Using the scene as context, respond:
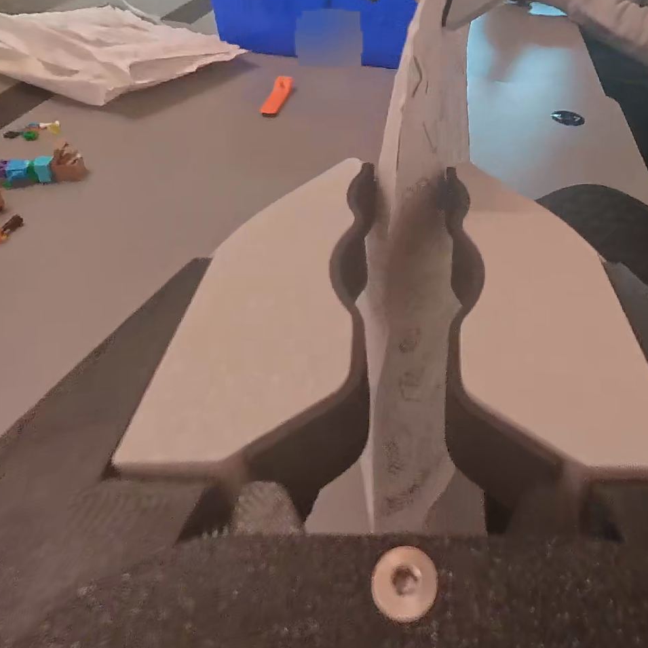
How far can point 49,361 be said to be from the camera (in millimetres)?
328

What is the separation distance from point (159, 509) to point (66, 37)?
1.943ft

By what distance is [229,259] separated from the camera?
0.317 ft

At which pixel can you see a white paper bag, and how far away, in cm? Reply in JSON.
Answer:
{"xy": [426, 105], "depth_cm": 12.0}

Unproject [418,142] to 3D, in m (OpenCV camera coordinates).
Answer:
(0.023, -0.043, 0.120)

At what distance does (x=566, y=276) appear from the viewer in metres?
0.086

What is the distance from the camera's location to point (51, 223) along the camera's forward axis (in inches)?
16.02

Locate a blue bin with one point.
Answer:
[285,0]

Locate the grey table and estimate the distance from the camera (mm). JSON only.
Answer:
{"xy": [158, 190], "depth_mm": 433}

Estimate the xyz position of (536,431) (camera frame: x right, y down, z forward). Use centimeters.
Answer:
(2.7, 1.2, 6.7)

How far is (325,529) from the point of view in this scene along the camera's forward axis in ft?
0.854

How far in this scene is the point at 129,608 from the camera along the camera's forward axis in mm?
57

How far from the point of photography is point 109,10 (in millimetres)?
700

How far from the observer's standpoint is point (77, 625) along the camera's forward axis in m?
0.056
